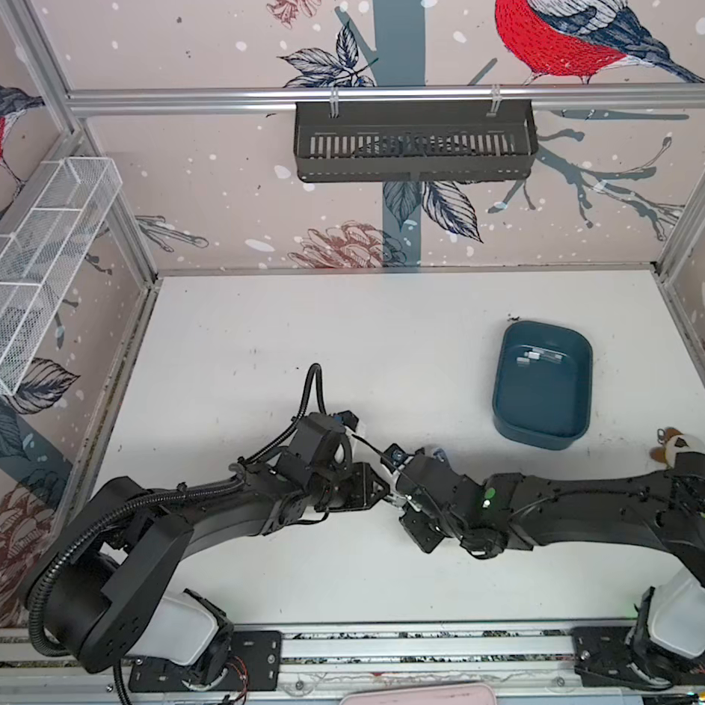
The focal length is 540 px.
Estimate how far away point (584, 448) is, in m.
0.949
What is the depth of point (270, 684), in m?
0.730
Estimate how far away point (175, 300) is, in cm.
120.2
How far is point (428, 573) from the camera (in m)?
0.829
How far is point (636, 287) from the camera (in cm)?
120.5
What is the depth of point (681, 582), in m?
0.569
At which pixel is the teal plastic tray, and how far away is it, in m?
(543, 372), 1.060 m
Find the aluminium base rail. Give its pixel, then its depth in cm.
(561, 680), 73.0 cm
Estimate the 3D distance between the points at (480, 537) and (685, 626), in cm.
22.9
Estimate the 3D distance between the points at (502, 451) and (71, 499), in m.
0.759
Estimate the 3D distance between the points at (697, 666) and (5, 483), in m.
0.976
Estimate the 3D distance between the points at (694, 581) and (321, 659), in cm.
52.5
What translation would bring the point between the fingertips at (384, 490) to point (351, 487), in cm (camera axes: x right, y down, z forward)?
-4.9, -3.2, -9.1
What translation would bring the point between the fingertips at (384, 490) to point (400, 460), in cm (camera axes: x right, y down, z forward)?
2.1, -7.8, -11.7
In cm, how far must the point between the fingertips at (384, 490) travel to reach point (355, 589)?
15.1
